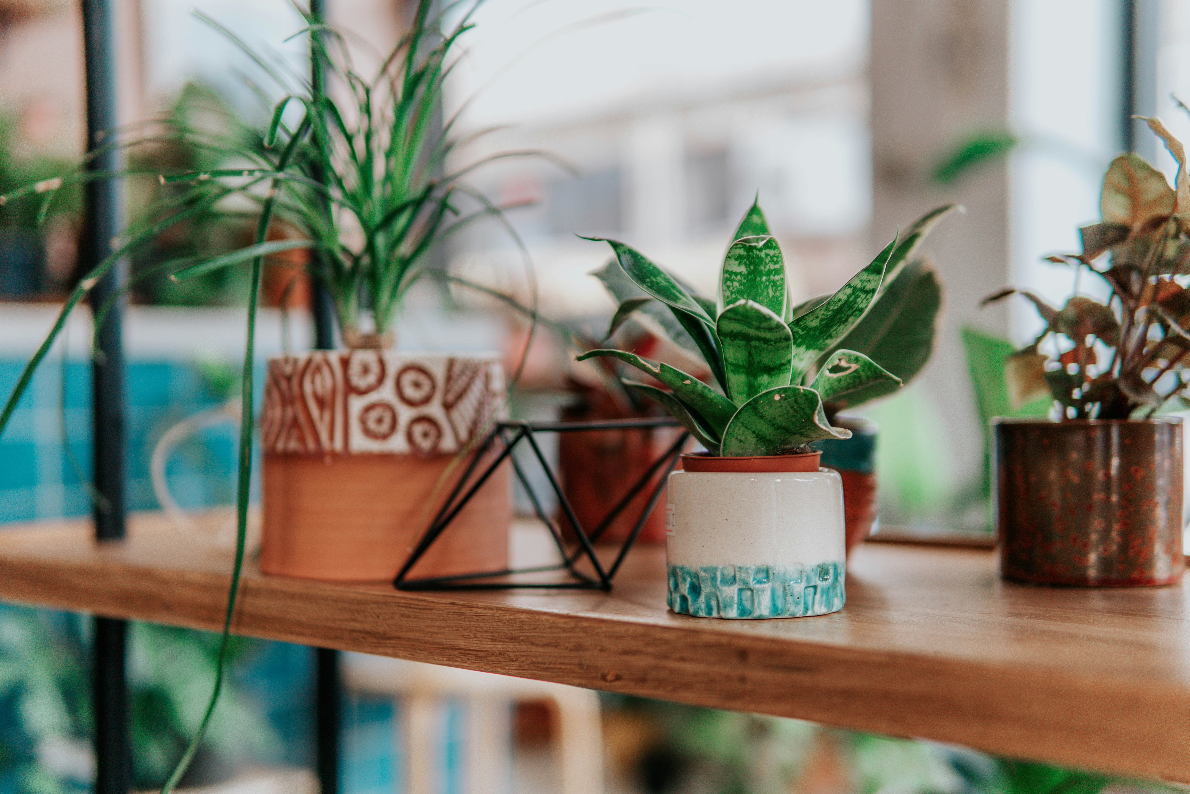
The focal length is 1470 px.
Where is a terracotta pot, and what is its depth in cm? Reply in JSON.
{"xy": [377, 464], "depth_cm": 78.7}
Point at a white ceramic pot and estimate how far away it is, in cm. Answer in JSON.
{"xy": [756, 537], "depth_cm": 66.8}
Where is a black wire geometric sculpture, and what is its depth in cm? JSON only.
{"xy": [581, 532], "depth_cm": 77.2}
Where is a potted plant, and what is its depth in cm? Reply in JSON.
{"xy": [755, 430], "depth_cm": 67.6}
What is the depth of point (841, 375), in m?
0.69
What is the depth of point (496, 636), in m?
0.69
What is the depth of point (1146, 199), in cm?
74.5
